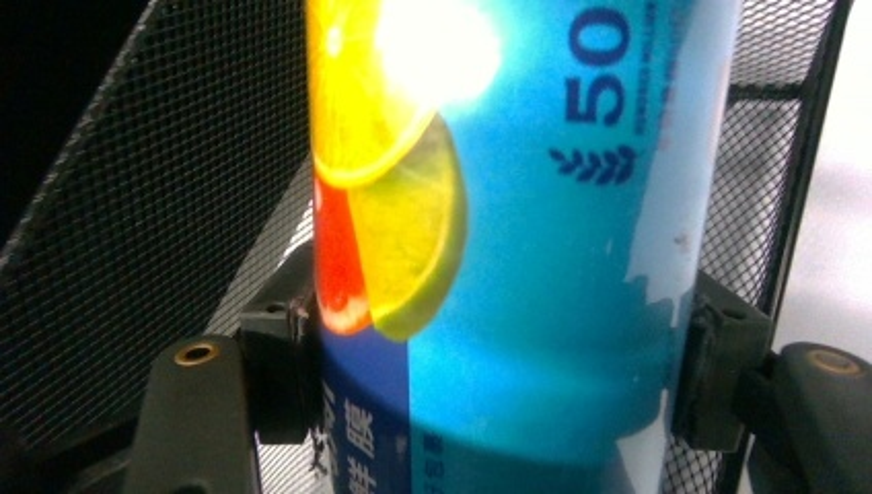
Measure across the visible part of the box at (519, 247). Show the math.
Actual size ≈ 5.2 cm
Edge pixels: (315, 247), (698, 247)
Size in the image = 698 − 315 = 383 px
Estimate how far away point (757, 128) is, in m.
0.183
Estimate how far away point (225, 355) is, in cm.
6.5
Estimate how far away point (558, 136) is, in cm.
4.8
